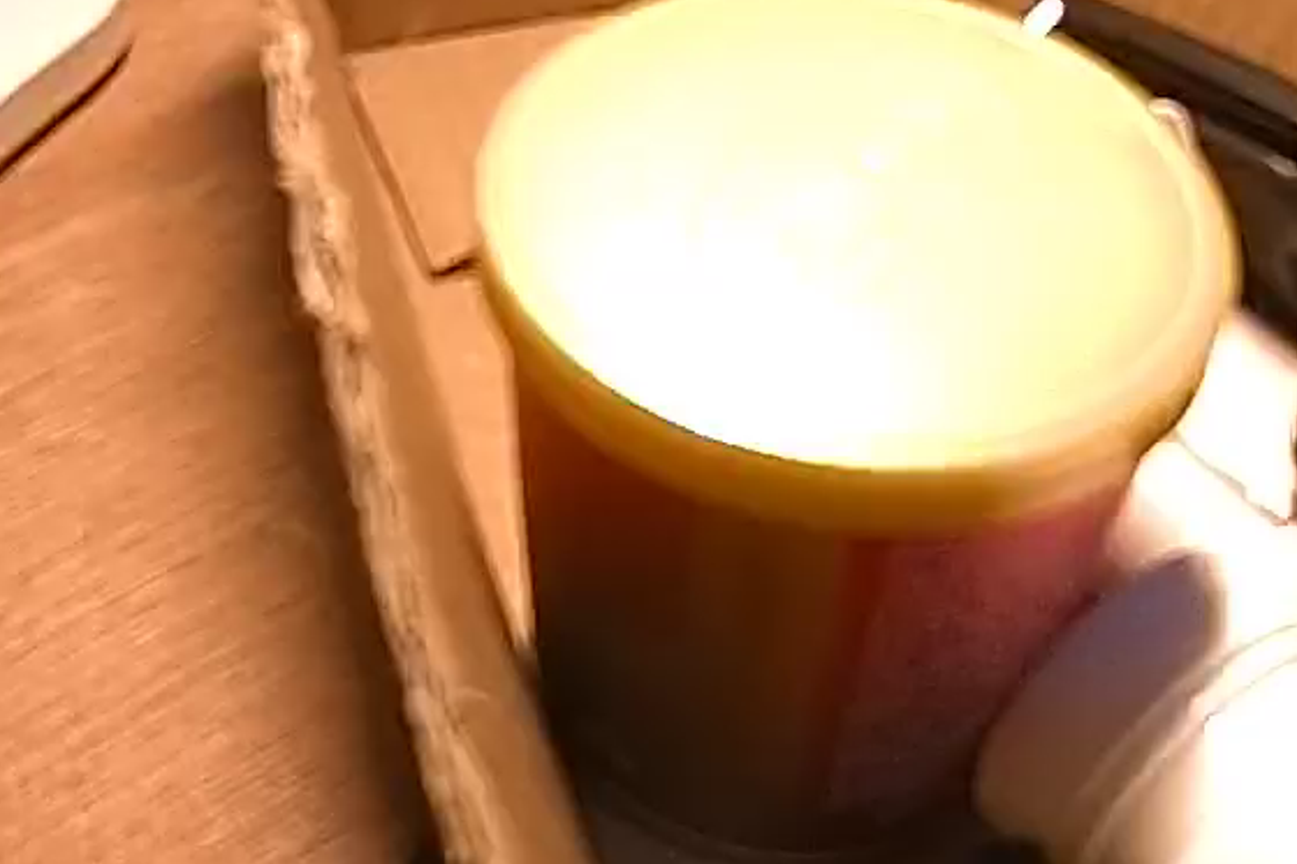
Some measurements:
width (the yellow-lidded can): 0.05 m
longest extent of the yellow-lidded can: 0.08 m
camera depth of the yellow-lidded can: 0.09 m
